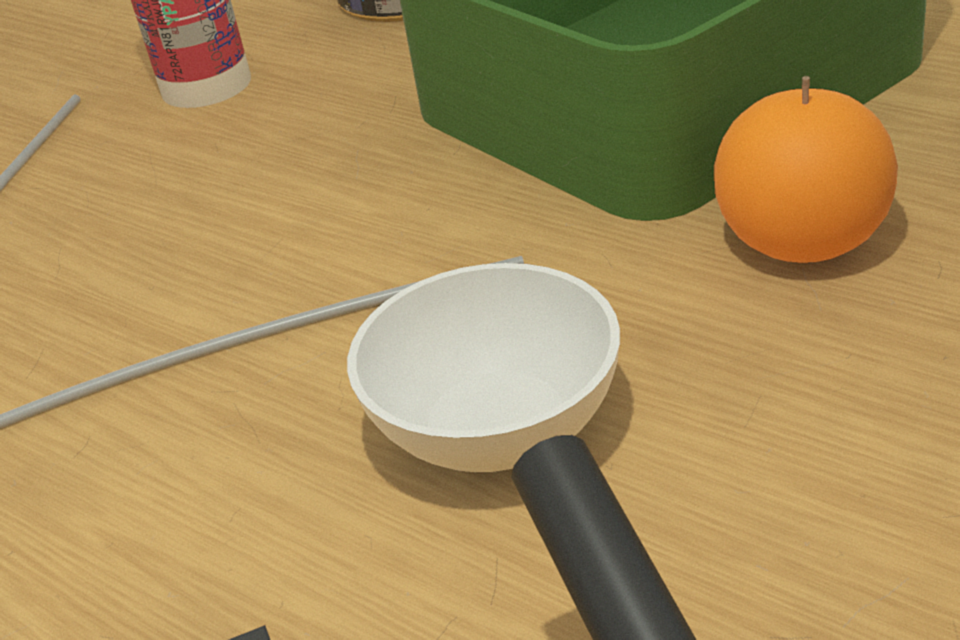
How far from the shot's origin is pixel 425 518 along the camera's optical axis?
1.366 feet

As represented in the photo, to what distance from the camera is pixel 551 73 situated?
1.732ft

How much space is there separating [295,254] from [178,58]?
17.4 centimetres

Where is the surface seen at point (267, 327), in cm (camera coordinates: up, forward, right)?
(-0.3, 50.6, -8.4)

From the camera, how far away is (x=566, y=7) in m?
0.684

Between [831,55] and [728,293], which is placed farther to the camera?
[831,55]

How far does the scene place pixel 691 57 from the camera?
496 mm

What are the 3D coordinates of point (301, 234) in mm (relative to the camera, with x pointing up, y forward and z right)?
(38, 566, -79)

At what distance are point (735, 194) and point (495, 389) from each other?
4.58 inches

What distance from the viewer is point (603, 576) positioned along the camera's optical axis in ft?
0.983

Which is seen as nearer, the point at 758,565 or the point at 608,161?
the point at 758,565

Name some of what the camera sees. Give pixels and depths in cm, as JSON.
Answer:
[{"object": "bowl", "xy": [485, 363], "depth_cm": 46.5}]

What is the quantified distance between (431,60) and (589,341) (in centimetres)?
21.0

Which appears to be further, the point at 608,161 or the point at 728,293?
the point at 608,161

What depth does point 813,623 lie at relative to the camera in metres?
0.362

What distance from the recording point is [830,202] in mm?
458

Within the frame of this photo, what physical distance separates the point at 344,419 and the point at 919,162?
27.0 cm

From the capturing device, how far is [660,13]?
2.254 ft
